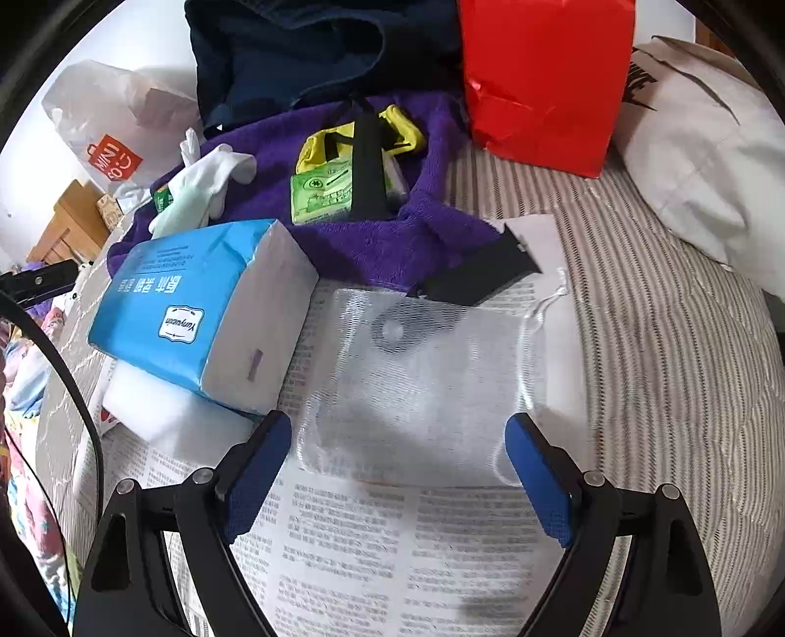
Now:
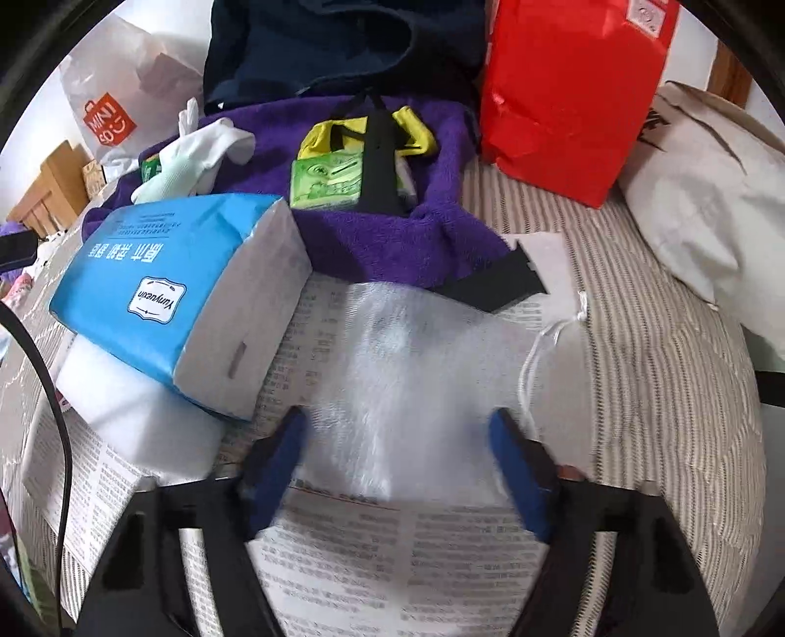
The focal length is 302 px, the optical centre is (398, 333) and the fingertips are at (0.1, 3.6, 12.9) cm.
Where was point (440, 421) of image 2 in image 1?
[439, 407]
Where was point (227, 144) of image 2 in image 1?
[230, 168]
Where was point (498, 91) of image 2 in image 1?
[473, 77]
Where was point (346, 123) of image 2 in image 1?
[338, 130]
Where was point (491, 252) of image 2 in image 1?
[478, 240]
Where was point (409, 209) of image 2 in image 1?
[397, 210]
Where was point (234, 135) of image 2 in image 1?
[234, 159]
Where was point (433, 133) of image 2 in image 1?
[420, 127]
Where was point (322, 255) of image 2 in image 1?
[323, 262]
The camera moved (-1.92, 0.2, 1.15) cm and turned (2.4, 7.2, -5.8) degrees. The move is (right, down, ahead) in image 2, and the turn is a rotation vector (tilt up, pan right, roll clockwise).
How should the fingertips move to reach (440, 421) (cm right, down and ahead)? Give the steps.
Match in image 1: (439, 407)
Lens distortion: small
With the camera's turn undone = (439, 407) rotated by (-2.4, -7.2, 5.8) degrees = (393, 422)
Parallax in x = 393 - 440 = -47 px
Pixels from centre = 393 - 398 = -5 px
Depth = (focal length · move right - pixels from centre · move ahead) / parallax = (302 · (-1.92) - (-5) · 1.15) / (-47) = (-579.84 - (-5.75)) / (-47) = -574.09 / (-47) = 12.2 cm
Right of the camera = (x - centre x) · depth / focal length = (440 - 398) · 12.2 / 302 = 1.7 cm
Down from the camera = (y - centre y) · depth / focal length = (421 - 333) · 12.2 / 302 = 3.6 cm
From the fingertips = (right, down, depth) - fingertips = (1.7, 3.6, 12.2) - (0.1, 3.6, 12.9) = (1.6, 0.0, -0.7) cm
Is that point where the fingertips would close? yes
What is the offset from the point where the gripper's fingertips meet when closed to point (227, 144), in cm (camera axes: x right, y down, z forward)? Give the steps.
Match in image 1: (230, 168)
Lens distortion: too large to triangulate
Estimated depth ≈ 17.4 cm
Right of the camera ≈ -13.4 cm
Down from the camera ≈ -14.8 cm
From the fingertips = (right, down, depth) - fingertips = (-13.4, -14.8, 17.4) - (0.1, 3.6, 12.9) = (-13.5, -18.4, 4.5) cm
Is that point where the fingertips would close? no
